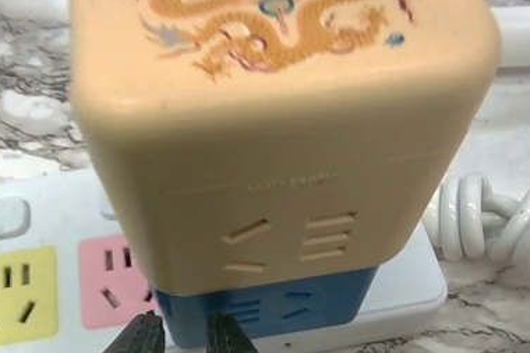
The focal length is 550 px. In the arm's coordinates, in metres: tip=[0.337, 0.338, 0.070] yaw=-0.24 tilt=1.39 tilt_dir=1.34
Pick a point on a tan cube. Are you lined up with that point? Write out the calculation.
Tan cube: pixel (282, 78)
Going straight down, the gripper lands at: (185, 329)
Gap right in the image ≈ 0.022 m
Gap up in the image ≈ -0.010 m (measured parallel to the ground, though from here the point appears above the landing spot)
Image right, in the arm's axes = (cos(yaw), sin(yaw)) = (cos(-0.24), sin(-0.24)) = (0.971, -0.238)
Image up, in the arm's axes = (-sin(yaw), cos(yaw)) = (0.238, 0.971)
Move = gap right × image right + gap up × image up = 0.022 × (0.971, -0.238) + (-0.010) × (0.238, 0.971) = (0.019, -0.015) m
New position = tip + move = (0.337, 0.338) + (0.019, -0.015) = (0.356, 0.323) m
Distance to move = √(0.019² + (-0.015)²) = 0.024 m
Lined up (within 0.02 m)? 0.024 ≥ 0.02, so no
